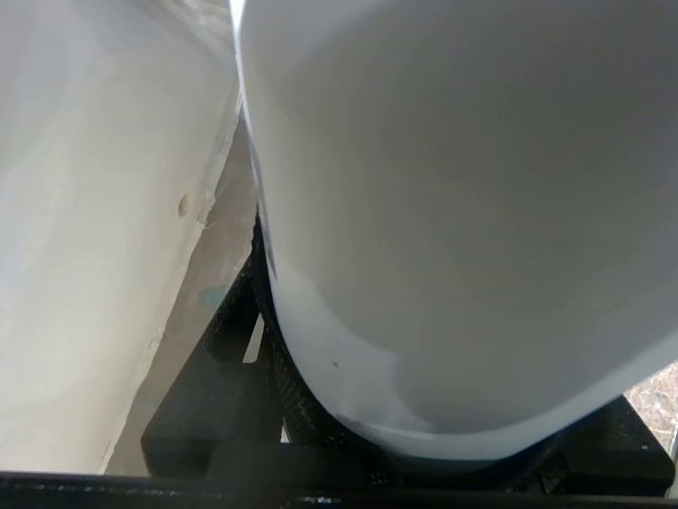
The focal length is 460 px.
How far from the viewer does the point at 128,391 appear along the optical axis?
1.134 ft

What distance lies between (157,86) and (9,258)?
126mm

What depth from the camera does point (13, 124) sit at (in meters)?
0.199

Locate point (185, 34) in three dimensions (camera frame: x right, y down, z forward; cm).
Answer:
(-9.7, -13.9, 28.6)

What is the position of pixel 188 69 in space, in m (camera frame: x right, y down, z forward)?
(-0.098, -0.121, 0.297)

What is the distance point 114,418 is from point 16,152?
221 mm

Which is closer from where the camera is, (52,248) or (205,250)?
(52,248)

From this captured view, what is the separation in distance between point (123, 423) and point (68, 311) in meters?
0.137

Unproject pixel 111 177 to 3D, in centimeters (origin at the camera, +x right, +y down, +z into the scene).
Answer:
(-13.0, -4.4, 25.8)

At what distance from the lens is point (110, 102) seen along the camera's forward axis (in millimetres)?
243

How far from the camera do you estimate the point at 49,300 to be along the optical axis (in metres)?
0.246

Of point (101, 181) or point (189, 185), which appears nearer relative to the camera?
point (101, 181)

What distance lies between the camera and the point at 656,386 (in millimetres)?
318

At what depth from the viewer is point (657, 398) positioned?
316 mm

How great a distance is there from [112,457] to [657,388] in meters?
0.407

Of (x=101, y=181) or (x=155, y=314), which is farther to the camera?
(x=155, y=314)

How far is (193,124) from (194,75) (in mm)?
32

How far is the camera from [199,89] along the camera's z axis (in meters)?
0.316

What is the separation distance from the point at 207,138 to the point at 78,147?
0.399 feet

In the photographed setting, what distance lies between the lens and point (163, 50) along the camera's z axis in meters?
0.271

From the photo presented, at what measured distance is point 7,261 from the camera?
8.52 inches
